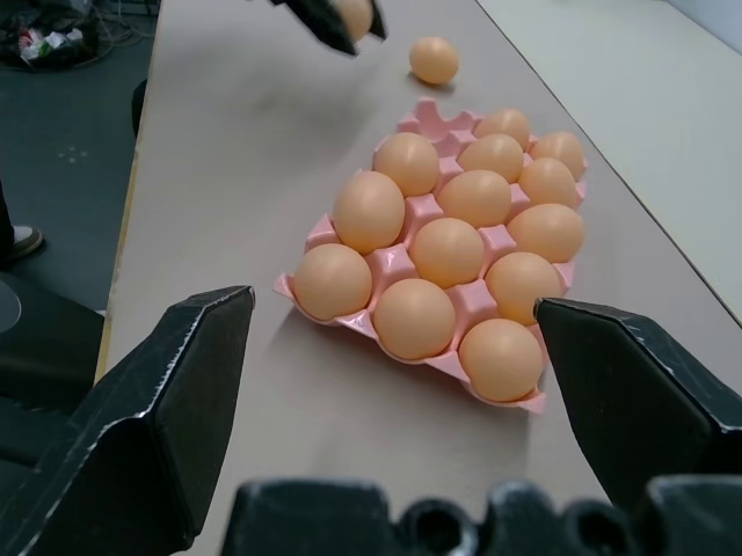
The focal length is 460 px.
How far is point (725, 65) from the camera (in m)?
0.625
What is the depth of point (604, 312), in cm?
8.1
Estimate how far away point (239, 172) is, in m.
0.316
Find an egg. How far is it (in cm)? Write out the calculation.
Pixel: (413, 313)
Edge pixels: (372, 319), (455, 319)
Apparent span = 455 - 372 = 83 px
Real span ~ 3.9 cm
Depth = focal length * real span / apparent span = 460 * 3.9 / 83 = 21.6 cm
